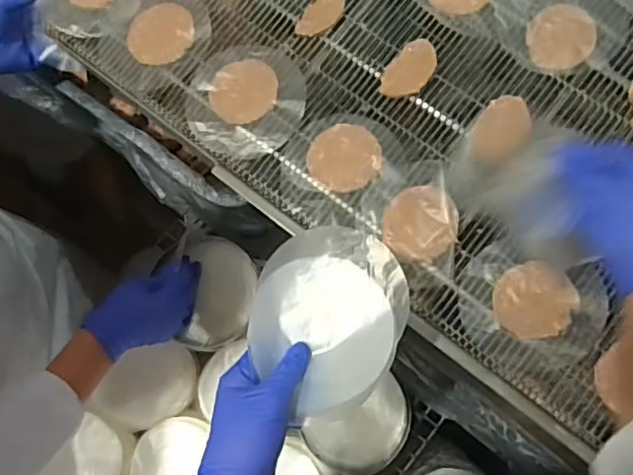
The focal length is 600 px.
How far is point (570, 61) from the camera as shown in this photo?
610mm

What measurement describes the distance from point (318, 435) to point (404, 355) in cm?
14.5

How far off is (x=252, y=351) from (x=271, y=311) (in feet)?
0.118

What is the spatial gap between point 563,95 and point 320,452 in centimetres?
48.0

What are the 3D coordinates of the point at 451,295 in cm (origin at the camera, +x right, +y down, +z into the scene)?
(12.5, 5.5, 57.2)

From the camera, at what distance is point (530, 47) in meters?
0.618

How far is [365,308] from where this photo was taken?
1.573 ft

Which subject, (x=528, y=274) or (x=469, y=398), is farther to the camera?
(x=469, y=398)

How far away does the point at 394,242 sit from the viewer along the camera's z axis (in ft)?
1.898

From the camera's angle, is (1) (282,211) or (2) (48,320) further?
(2) (48,320)

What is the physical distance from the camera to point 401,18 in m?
0.632

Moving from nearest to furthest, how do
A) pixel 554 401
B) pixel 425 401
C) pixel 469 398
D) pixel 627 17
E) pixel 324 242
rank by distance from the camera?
pixel 324 242, pixel 554 401, pixel 627 17, pixel 469 398, pixel 425 401

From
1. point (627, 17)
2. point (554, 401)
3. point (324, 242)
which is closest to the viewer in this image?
point (324, 242)

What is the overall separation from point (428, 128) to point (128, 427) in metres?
0.528

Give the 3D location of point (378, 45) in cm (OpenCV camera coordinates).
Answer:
(6.3, -19.7, 63.0)

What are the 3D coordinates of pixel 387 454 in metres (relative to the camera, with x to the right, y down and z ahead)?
(0.085, 0.262, 0.729)

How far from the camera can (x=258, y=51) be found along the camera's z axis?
0.636 meters

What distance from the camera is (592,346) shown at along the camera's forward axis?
54.9 cm

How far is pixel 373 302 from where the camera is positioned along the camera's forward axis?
1.564 ft

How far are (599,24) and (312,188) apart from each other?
1.056 ft

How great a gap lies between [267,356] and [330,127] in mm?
252

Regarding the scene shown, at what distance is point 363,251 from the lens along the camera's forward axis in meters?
0.482

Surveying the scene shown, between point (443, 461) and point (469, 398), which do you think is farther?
point (443, 461)
